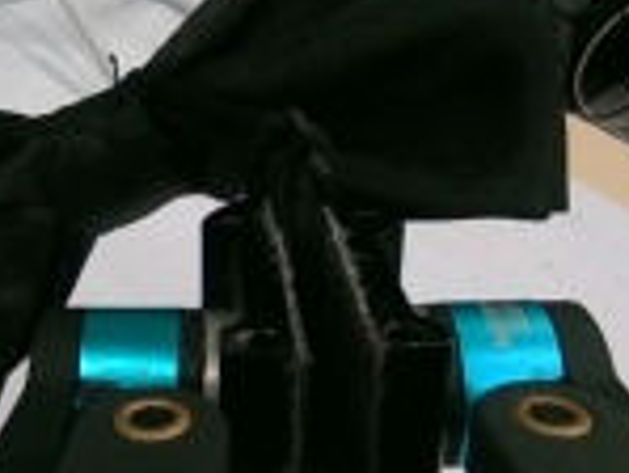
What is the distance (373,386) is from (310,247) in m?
0.018

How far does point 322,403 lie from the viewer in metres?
0.087

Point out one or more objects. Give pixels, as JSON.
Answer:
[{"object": "bow tie", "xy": [192, 133]}]

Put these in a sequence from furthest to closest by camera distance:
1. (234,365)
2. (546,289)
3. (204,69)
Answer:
(546,289)
(204,69)
(234,365)

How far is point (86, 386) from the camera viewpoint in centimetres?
8.1

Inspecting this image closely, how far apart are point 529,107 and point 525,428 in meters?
0.043

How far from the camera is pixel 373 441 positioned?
0.081 m

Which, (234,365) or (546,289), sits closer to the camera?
(234,365)

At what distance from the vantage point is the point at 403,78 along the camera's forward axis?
10.0cm

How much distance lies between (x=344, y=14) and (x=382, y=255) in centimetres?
2.8

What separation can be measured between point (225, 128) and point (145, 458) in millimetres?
47

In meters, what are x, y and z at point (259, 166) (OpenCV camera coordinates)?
(-0.006, -0.008, 0.104)

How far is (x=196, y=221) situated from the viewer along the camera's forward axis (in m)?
0.330

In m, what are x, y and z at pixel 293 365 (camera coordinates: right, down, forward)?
(-0.002, 0.011, 0.082)

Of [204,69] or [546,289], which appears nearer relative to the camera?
[204,69]

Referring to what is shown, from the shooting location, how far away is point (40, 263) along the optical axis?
113 mm

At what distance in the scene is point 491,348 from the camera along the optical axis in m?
0.086

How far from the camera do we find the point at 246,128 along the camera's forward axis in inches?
4.00
